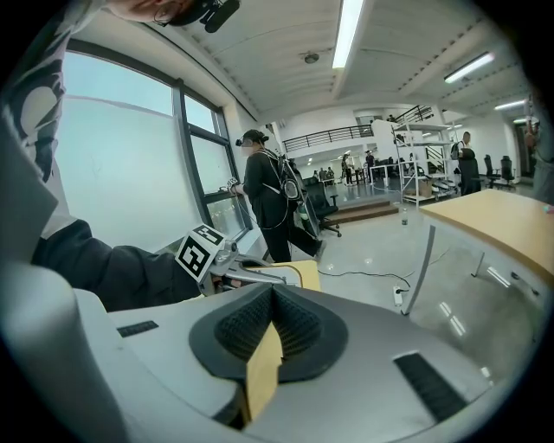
Input: Judge whether the spot at pixel (x=362, y=254) lies more than 83 cm away from the camera.
Output: yes
Input: The spot at pixel (x=285, y=104) — depth in cm? Tell me briefly.
Output: Roughly 238 cm.
Input: Tell me the distance from the viewpoint to the spot at pixel (x=334, y=206). Give it in cm. Tell me briefly.
Output: Its depth is about 203 cm.
Input: Find the depth of the spot at pixel (x=209, y=205). Give it in cm. Tell me briefly.
Output: 144 cm.
Input: Looking at this photo, what's the depth of the spot at pixel (x=266, y=260) in cm? Tell me briefly.
Output: Looks like 182 cm.
Input: Taking depth into account, what's the distance between the spot at pixel (x=372, y=202) and the spot at pixel (x=334, y=206) in cm? Tell me briefly.
Output: About 124 cm apart.
Input: Give me the depth of the spot at pixel (x=372, y=202). Give it in cm. Tell me briefly.
Output: Looks like 245 cm.
Input: Find the distance between the spot at pixel (x=252, y=107) and the camera. Give it in cm. Tell me briefly.
Output: I'd estimate 222 cm.
